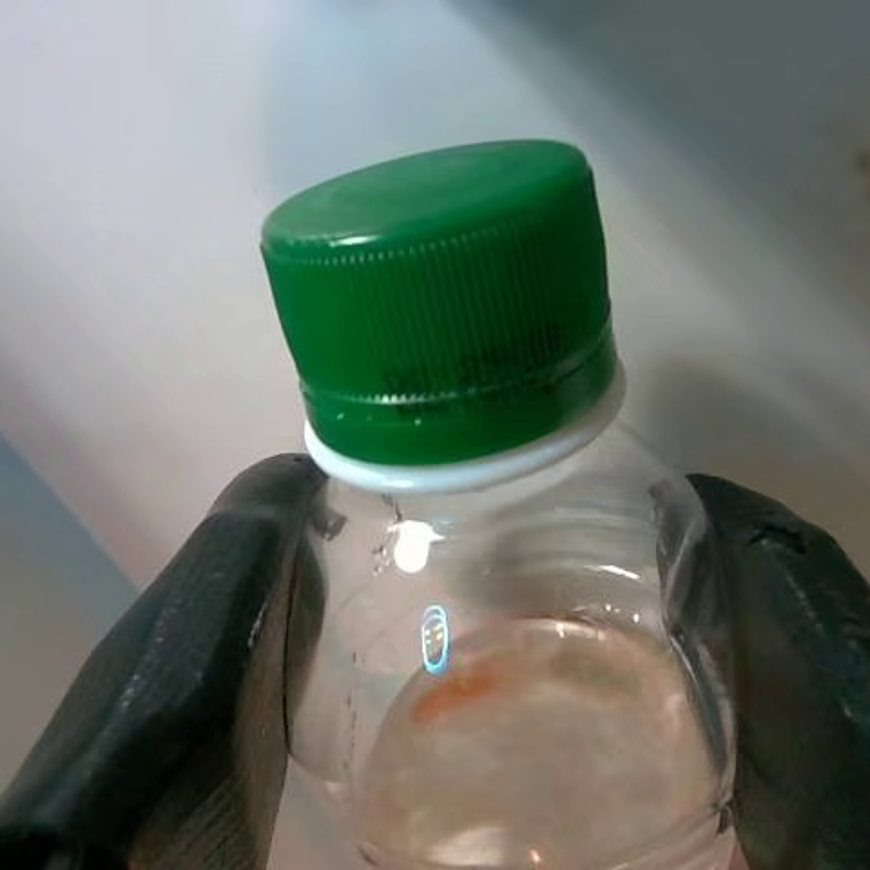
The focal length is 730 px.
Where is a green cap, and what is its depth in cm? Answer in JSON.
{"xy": [441, 276], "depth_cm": 6.0}
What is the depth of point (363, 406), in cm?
6.7
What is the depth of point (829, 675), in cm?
6.2
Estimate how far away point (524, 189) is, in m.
0.061
